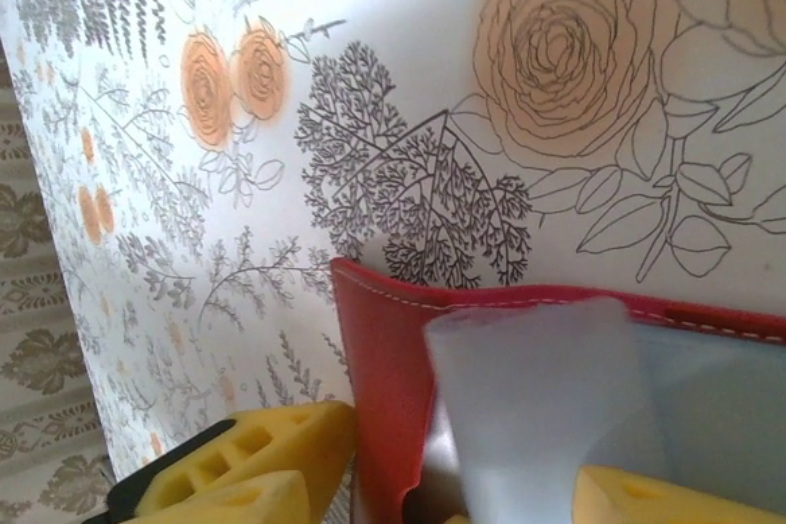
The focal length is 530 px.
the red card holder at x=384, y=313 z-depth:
0.126 m
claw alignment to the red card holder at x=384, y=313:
left: 0.013 m, then up: 0.014 m
